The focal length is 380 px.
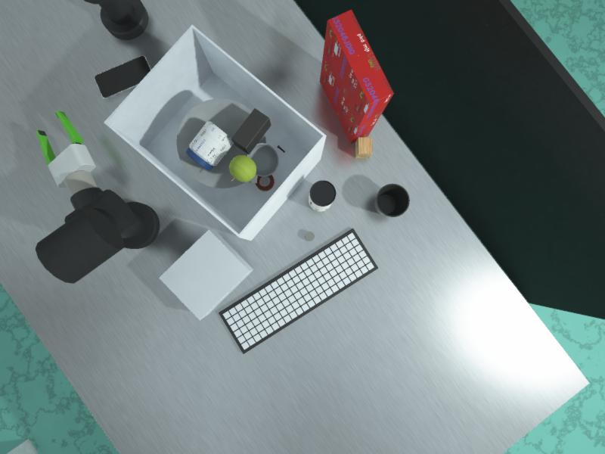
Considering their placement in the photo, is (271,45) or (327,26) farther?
(271,45)

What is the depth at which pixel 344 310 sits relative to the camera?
1.053 metres

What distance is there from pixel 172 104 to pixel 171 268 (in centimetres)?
44.0

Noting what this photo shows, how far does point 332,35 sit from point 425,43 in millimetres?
454

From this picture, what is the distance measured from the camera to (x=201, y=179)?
960 mm

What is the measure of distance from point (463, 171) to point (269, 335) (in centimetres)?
93.2

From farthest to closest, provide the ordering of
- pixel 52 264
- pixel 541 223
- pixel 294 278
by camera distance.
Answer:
pixel 541 223
pixel 294 278
pixel 52 264

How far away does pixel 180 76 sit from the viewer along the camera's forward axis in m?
0.972

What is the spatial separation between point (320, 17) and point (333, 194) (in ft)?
3.456

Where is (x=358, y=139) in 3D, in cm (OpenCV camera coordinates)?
(15.2, -23.5, 103.2)

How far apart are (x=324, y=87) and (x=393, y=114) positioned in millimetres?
641

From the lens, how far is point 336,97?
3.295 feet

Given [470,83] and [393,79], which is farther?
[393,79]

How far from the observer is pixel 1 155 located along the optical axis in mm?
1072

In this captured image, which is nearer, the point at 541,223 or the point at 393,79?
the point at 541,223

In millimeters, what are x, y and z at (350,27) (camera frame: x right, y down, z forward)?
(101, -420, 807)

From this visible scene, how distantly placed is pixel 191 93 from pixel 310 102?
335 millimetres

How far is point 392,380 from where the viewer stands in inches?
41.03

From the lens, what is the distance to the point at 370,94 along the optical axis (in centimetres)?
79.7

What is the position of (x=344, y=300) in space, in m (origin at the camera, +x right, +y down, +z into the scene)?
(0.116, 0.203, 1.055)

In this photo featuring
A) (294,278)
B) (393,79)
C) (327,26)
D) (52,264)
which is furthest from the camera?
(393,79)

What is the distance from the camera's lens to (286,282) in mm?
1043

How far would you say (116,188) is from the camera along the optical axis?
1069mm
